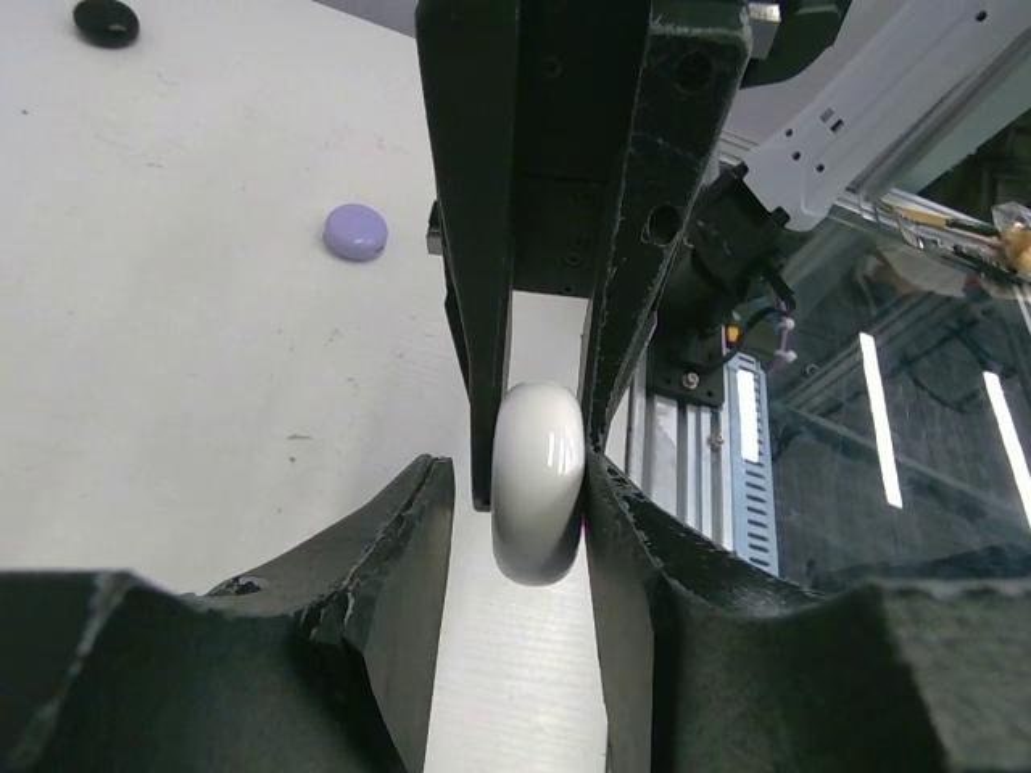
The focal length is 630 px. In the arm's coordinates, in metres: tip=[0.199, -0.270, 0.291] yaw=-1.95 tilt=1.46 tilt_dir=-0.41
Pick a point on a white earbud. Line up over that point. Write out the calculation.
White earbud: at (538, 434)
Spot straight below the gripper: (516, 469)
Error right in the image ≈ 0.000 m
Error up in the image ≈ -0.001 m
Image right, in the arm's axes = (cos(yaw), sin(yaw)) = (cos(-1.95), sin(-1.95)) = (-0.370, -0.929)
Image up, in the arm's axes = (-sin(yaw), cos(yaw)) = (0.929, -0.370)
Move = error right × image right + error up × image up = 0.000 × (-0.370, -0.929) + (-0.001) × (0.929, -0.370) = (-0.001, 0.000) m
Target = tip + move = (0.199, -0.270) + (-0.001, 0.000) = (0.198, -0.270) m
Distance to move = √((-0.001)² + 0.000²) = 0.001 m
Lined up to begin with (within 0.02 m)? 0.001 < 0.02, so yes
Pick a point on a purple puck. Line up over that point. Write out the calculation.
Purple puck: at (356, 229)
Spot straight below the gripper: (516, 469)
Error right in the image ≈ -0.070 m
Error up in the image ≈ 0.310 m
Image right, in the arm's axes = (cos(yaw), sin(yaw)) = (cos(-1.95), sin(-1.95)) = (-0.370, -0.929)
Image up, in the arm's axes = (-sin(yaw), cos(yaw)) = (0.929, -0.370)
Move = error right × image right + error up × image up = -0.070 × (-0.370, -0.929) + 0.310 × (0.929, -0.370) = (0.314, -0.050) m
Target = tip + move = (0.199, -0.270) + (0.314, -0.050) = (0.513, -0.320) m
Distance to move = √(0.314² + (-0.050)²) = 0.318 m
Lined up to begin with (within 0.02 m)? 0.318 ≥ 0.02, so no
